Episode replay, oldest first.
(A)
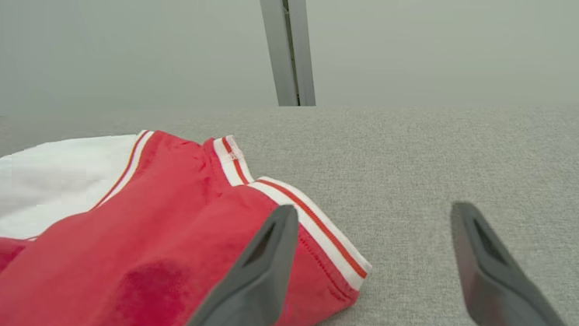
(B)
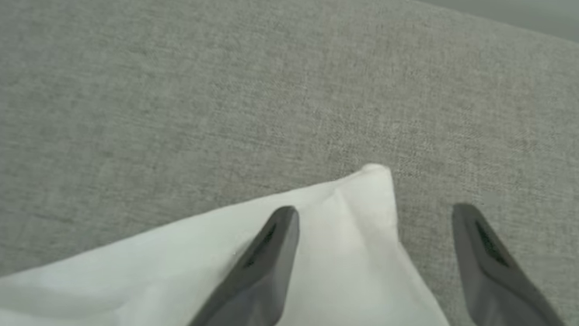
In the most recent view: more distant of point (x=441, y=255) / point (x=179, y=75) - Point (x=179, y=75)
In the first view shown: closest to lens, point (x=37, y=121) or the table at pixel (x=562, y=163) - The table at pixel (x=562, y=163)
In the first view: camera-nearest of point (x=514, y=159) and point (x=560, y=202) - Point (x=560, y=202)
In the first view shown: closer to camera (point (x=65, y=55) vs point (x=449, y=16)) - Point (x=449, y=16)
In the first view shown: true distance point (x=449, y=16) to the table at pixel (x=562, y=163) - 43.5cm
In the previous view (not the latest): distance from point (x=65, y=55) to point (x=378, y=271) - 83.1cm
